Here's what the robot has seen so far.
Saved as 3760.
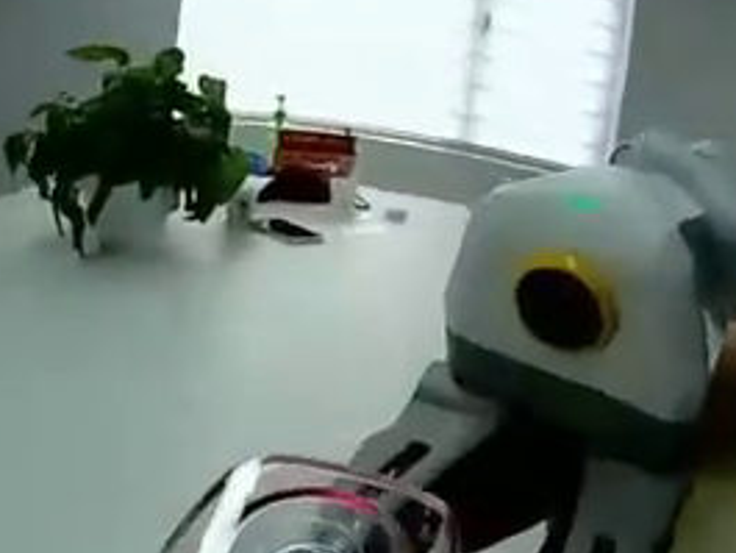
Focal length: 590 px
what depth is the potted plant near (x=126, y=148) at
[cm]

77.9

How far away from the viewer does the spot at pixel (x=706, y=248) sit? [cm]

13.1

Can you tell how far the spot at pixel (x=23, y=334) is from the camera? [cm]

56.0

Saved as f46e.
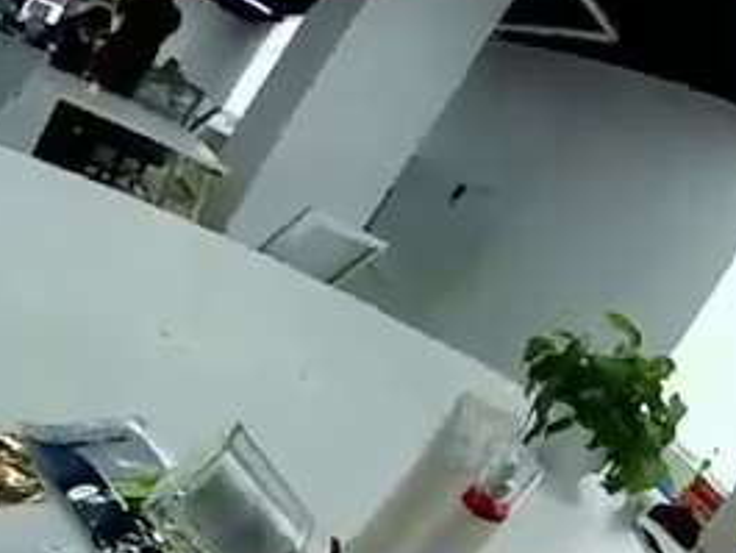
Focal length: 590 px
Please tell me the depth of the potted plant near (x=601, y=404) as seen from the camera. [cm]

102.1

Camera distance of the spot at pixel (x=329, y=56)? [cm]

286.9

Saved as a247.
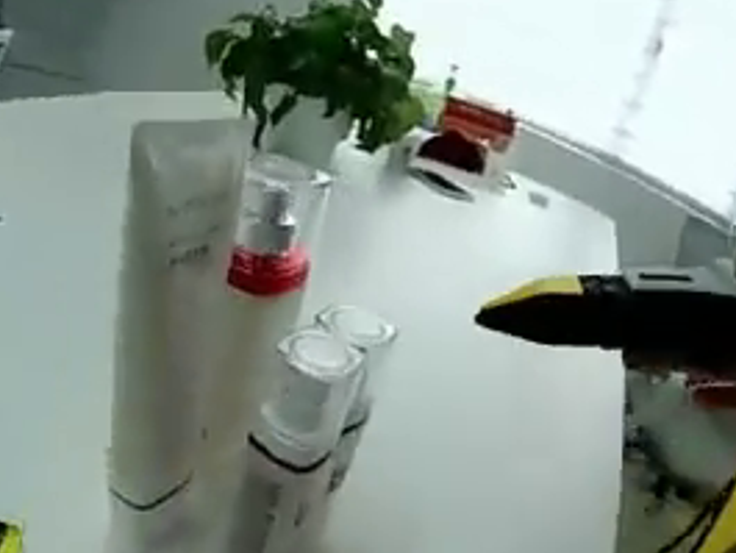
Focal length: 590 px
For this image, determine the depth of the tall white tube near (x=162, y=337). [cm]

19.0

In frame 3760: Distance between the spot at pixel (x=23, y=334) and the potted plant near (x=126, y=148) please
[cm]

33.1

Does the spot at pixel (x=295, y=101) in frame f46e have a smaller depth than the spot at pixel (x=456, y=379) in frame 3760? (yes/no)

No.

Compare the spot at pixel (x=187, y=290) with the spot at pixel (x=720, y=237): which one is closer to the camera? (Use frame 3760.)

spot at pixel (x=720, y=237)

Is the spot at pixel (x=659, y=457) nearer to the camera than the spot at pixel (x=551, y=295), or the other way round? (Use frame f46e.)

spot at pixel (x=659, y=457)

